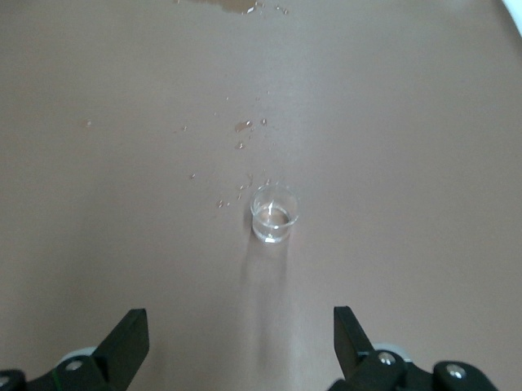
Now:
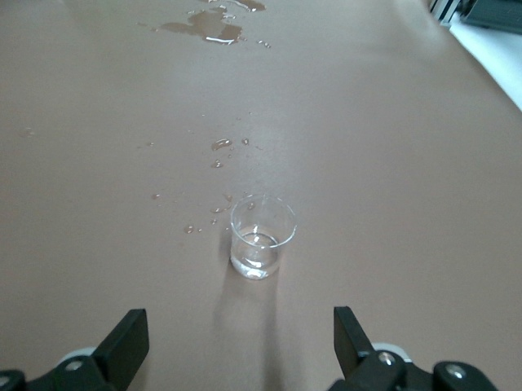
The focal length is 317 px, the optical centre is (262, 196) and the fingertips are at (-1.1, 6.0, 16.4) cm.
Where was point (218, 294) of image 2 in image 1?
[244, 255]
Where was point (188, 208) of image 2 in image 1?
[217, 186]
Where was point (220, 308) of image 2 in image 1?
[245, 265]
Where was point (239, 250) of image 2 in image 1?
[258, 225]
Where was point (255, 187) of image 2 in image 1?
[272, 166]
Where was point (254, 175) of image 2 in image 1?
[271, 154]
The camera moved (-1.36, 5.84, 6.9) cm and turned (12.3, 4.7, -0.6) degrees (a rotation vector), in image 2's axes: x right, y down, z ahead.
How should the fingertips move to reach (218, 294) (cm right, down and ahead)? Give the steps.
In image 1: (244, 255)
Lens distortion: small
With the camera's turn undone = (244, 255) rotated by (-12.3, -4.7, 0.6) degrees = (214, 330)
Disparity in y = 330 - 294 = 36 px
Pixels from centre = 330 - 196 = 134 px
Depth = (focal length · move down - pixels from centre · move ahead) / disparity = (317 · 5.84 - 134 · 6.9) / 36 = (1851.28 - 924.6) / 36 = 926.68 / 36 = 25.7 cm
Right of the camera = (x - centre x) · depth / focal length = (218 - 262) · 25.7 / 317 = -3.6 cm
Down from the camera = (y - centre y) · depth / focal length = (294 - 196) · 25.7 / 317 = 7.9 cm
From the fingertips = (right, down, depth) - fingertips = (-3.6, 7.9, 25.7) - (-1.1, 6.0, 16.4) = (-2.5, 1.9, 9.3) cm
Between the fingers? no
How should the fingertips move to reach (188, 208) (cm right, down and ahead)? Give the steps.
In image 1: (217, 186)
Lens distortion: small
With the camera's turn undone = (217, 186) rotated by (-12.3, -4.7, 0.6) degrees = (189, 254)
Disparity in y = 254 - 208 = 46 px
Pixels from centre = 254 - 196 = 58 px
Depth = (focal length · move down - pixels from centre · move ahead) / disparity = (317 · 5.84 - 58 · 6.9) / 46 = (1851.28 - 400.2) / 46 = 1451.08 / 46 = 31.5 cm
Right of the camera = (x - centre x) · depth / focal length = (188 - 262) · 31.5 / 317 = -7.4 cm
Down from the camera = (y - centre y) · depth / focal length = (208 - 196) · 31.5 / 317 = 1.2 cm
From the fingertips = (right, down, depth) - fingertips = (-7.4, 1.2, 31.5) - (-1.1, 6.0, 16.4) = (-6.3, -4.8, 15.1) cm
Between the fingers? no
